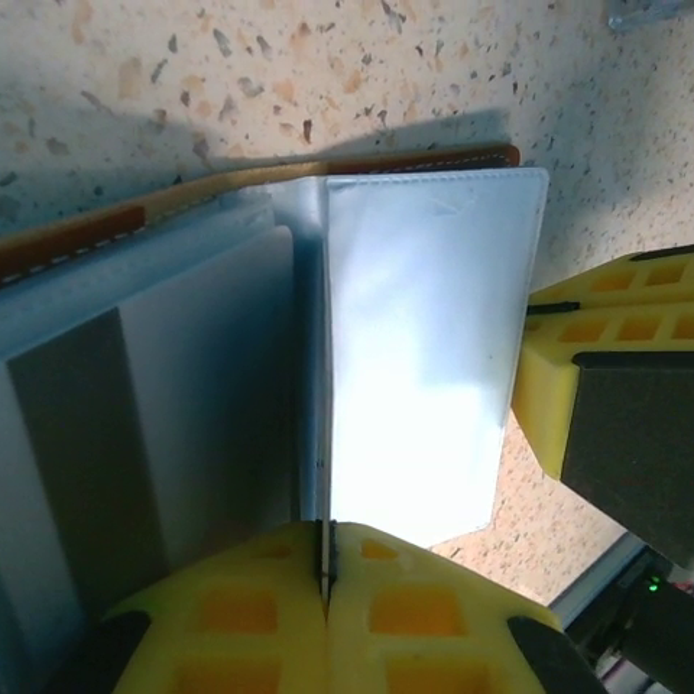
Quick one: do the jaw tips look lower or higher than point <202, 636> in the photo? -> higher
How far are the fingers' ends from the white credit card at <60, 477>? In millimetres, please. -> 45 mm
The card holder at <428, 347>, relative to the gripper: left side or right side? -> right
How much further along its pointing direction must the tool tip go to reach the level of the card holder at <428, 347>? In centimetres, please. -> 4 cm
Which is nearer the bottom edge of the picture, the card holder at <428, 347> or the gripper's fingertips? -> the gripper's fingertips
